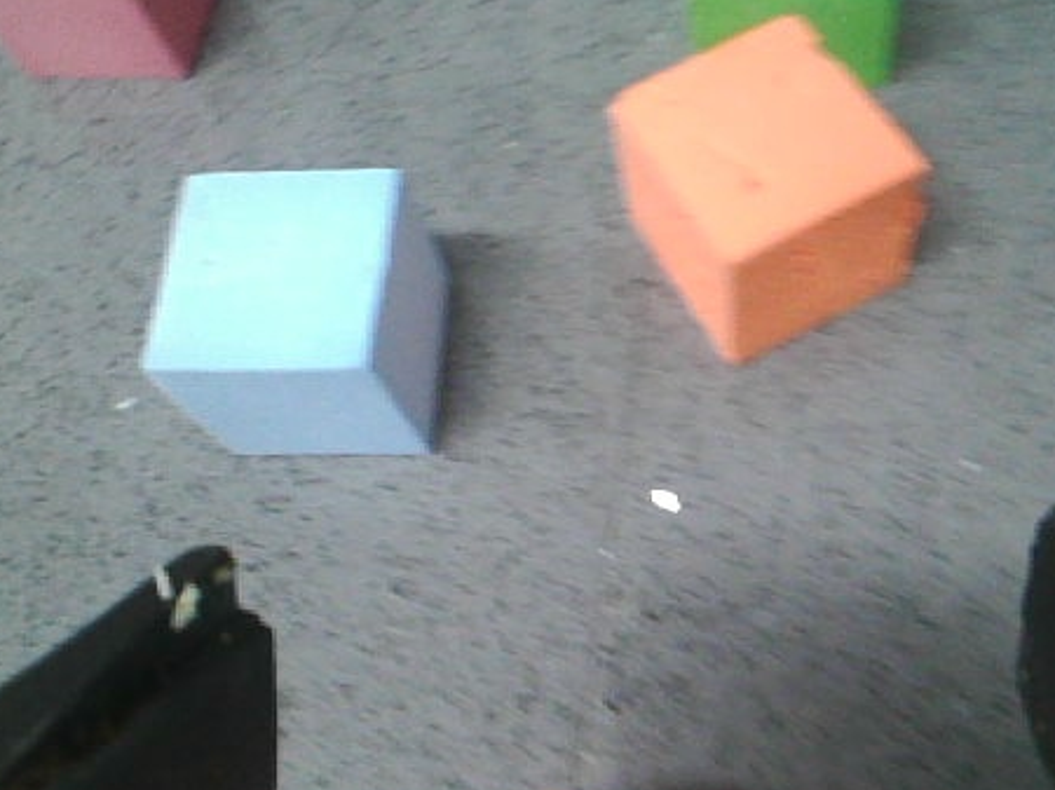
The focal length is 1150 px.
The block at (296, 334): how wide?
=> 8.3 centimeters
